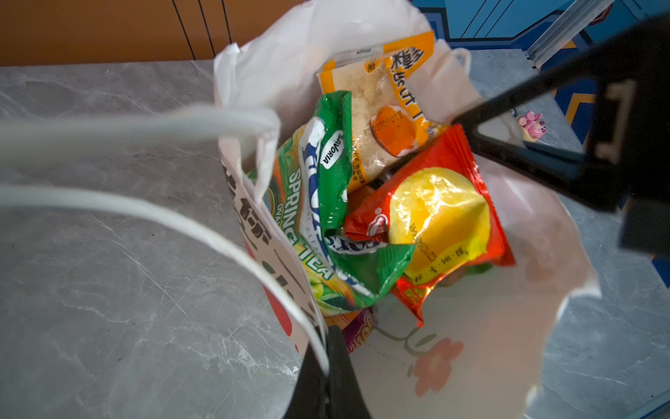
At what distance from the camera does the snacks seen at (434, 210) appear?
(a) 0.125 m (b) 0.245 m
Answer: (a) 0.125 m
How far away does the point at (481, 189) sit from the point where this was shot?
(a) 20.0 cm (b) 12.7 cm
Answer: (b) 12.7 cm
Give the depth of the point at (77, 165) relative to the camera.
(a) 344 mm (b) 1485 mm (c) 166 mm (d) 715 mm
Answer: (a) 344 mm
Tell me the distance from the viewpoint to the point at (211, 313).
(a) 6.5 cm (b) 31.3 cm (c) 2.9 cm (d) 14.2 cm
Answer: (b) 31.3 cm
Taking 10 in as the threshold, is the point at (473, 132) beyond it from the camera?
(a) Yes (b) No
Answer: (b) No
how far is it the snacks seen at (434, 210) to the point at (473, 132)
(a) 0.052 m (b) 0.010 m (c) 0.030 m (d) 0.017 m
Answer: (a) 0.052 m
